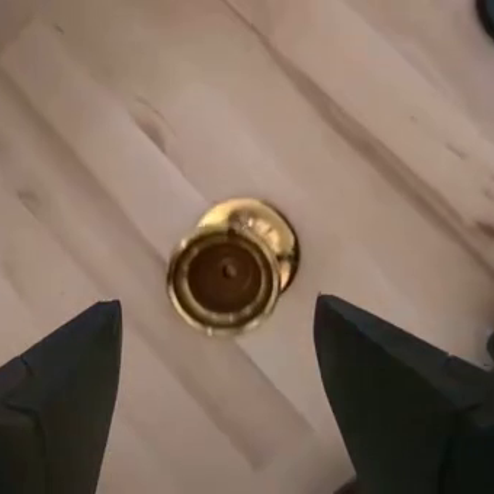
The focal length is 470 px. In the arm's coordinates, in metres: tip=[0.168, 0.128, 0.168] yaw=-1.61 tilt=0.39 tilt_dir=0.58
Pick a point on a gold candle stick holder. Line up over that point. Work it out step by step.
Gold candle stick holder: at (228, 266)
Spot straight below the gripper: (265, 255)
Gap right in the image ≈ -0.022 m
Gap up in the image ≈ -0.008 m
Image right, in the arm's axes = (cos(yaw), sin(yaw)) = (cos(-1.61), sin(-1.61)) = (-0.039, -0.999)
Image up, in the arm's axes = (-sin(yaw), cos(yaw)) = (0.999, -0.039)
Move = gap right × image right + gap up × image up = -0.022 × (-0.039, -0.999) + (-0.008) × (0.999, -0.039) = (-0.007, 0.022) m
New position = tip + move = (0.168, 0.128) + (-0.007, 0.022) = (0.161, 0.150) m
Distance to move = √((-0.007)² + 0.022²) = 0.023 m
Lined up already (within 0.02 m)? 0.023 ≥ 0.02, so no
